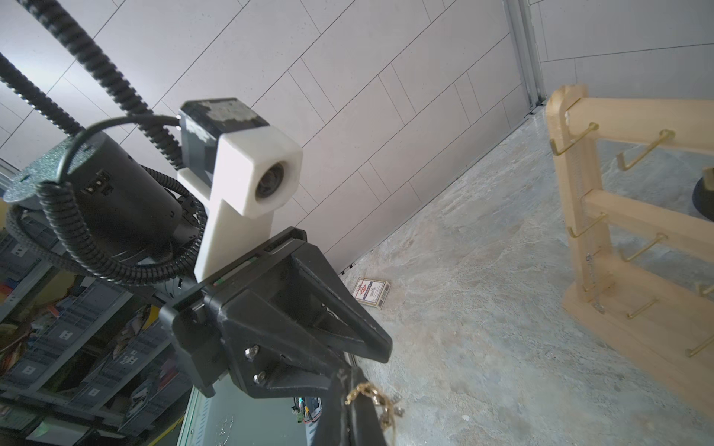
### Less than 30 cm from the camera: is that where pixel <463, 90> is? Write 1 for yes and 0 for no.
0

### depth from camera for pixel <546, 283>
38.6 cm

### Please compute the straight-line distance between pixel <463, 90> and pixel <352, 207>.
40.4 cm

